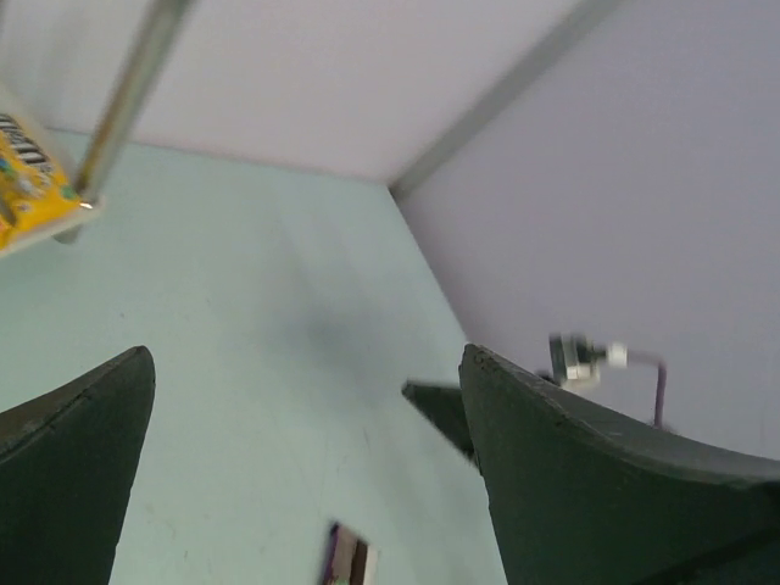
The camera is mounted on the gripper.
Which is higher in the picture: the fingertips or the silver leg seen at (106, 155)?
The silver leg seen at (106, 155).
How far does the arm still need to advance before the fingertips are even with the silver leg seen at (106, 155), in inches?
11.9 in.
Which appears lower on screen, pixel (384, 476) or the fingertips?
Pixel (384, 476).
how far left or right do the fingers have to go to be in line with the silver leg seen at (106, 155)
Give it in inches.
Left: 7.0 in.
